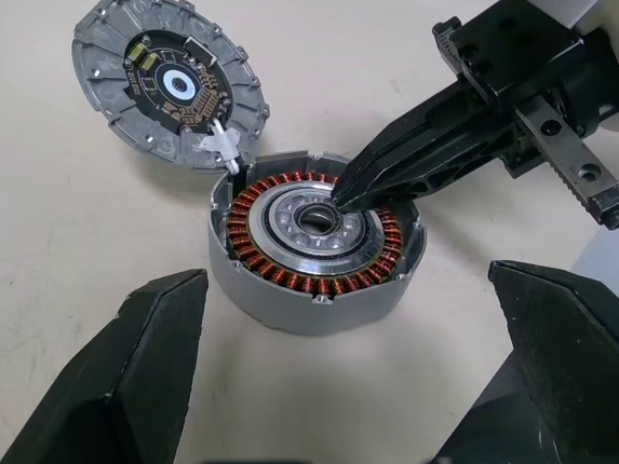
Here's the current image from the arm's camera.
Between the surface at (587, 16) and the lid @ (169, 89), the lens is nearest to the surface at (587, 16).
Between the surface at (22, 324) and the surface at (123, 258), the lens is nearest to the surface at (22, 324).
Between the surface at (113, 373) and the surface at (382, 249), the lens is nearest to the surface at (113, 373).
